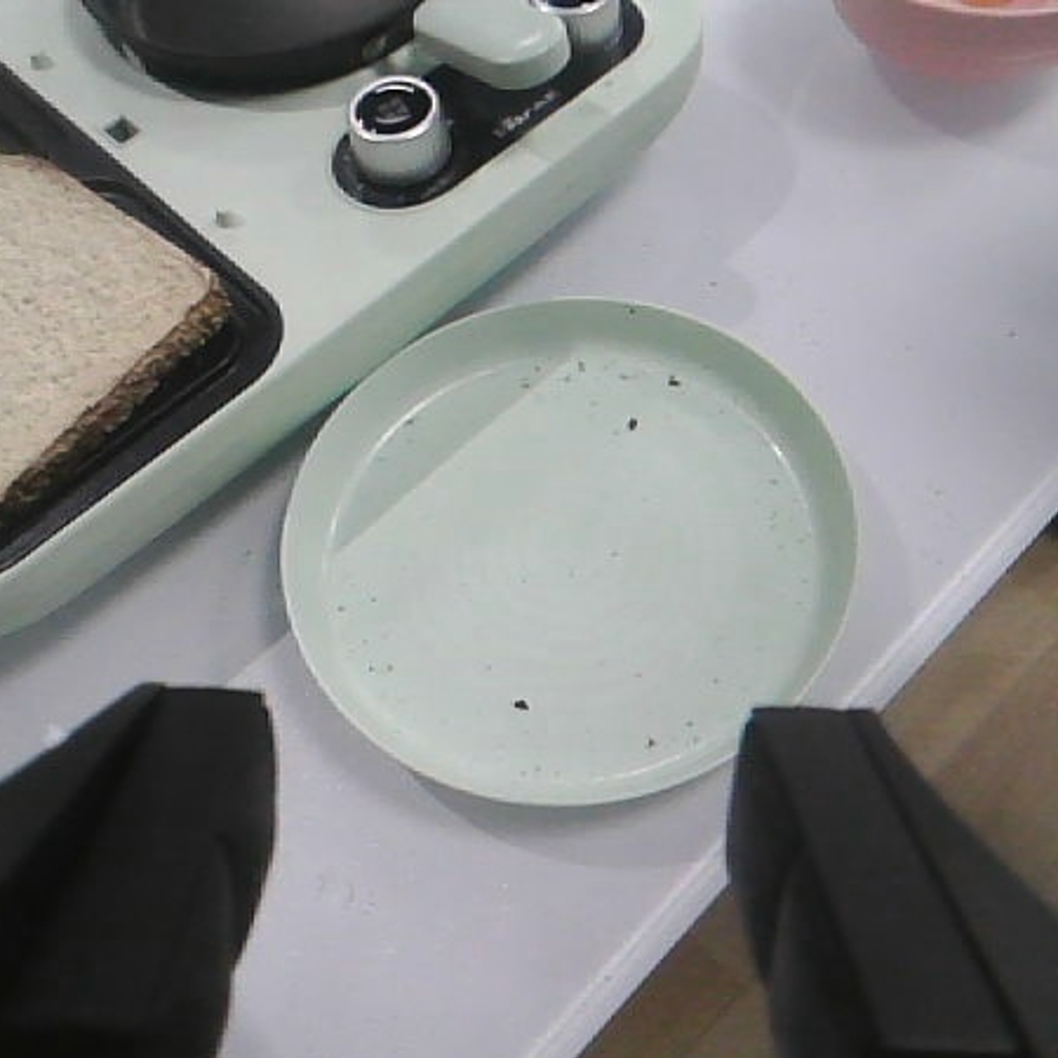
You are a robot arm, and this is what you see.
**Question:** Edge to edge, how wide is the green plate, in millimeters?
**Answer:** I'd say 182 mm.

**Question:** distance camera the green plate
Measure in millimeters.
**Answer:** About 384 mm from the camera.

**Question:** Checking: how far is the green plate at 570,541 from the pink bowl at 967,41, in millimeters?
**Answer:** Straight line: 239 mm.

